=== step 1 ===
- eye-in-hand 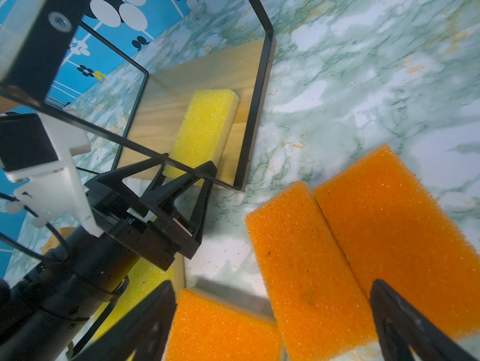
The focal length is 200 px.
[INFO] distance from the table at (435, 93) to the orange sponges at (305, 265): 17.1 centimetres.
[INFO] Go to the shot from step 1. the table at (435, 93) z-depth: 14.2 centimetres.
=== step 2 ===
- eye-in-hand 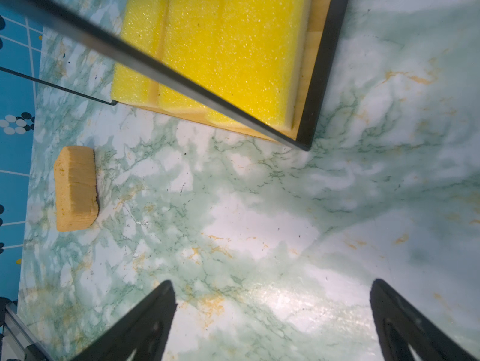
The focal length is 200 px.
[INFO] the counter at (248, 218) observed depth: 17.5 centimetres.
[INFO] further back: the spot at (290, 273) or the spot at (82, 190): The spot at (82, 190).
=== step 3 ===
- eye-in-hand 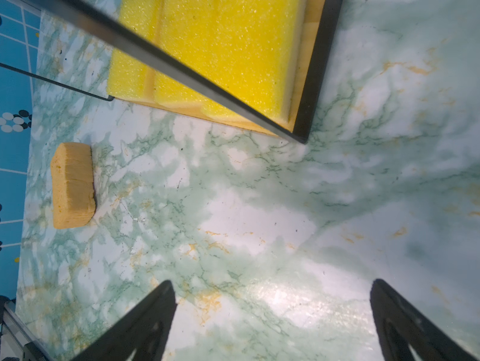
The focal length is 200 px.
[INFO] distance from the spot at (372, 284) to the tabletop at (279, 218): 7.1 centimetres.
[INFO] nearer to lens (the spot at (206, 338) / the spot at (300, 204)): The spot at (300, 204).
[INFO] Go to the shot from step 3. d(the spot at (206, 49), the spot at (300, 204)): 13.6 centimetres.
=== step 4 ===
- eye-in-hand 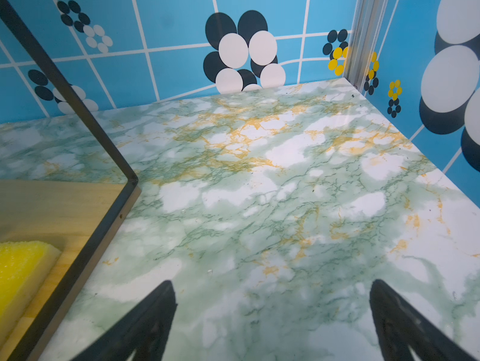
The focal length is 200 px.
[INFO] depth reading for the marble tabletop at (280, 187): 22.7 centimetres.
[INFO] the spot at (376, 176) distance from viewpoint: 21.4 centimetres.
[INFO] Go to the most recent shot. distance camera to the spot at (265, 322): 14.9 centimetres.
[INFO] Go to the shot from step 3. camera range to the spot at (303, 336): 13.9 centimetres.
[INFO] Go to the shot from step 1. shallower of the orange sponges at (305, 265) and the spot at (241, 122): The orange sponges at (305, 265).
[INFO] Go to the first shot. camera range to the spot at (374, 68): 17.8 centimetres.
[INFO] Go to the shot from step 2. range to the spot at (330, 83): 13.6 centimetres.
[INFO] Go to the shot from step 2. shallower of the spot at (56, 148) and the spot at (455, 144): The spot at (455, 144).
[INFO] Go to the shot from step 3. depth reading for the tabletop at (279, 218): 15.4 centimetres.
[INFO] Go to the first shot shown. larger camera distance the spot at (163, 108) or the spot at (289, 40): The spot at (163, 108).
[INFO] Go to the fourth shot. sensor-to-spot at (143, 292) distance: 18.2 centimetres.
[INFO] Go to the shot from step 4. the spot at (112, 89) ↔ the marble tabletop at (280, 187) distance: 38.4 centimetres.
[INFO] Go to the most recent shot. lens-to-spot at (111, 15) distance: 35.1 centimetres.
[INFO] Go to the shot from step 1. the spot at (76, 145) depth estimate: 16.5 centimetres.
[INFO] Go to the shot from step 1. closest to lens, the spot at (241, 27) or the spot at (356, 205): The spot at (356, 205).
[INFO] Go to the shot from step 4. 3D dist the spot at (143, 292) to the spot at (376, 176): 25.7 centimetres.
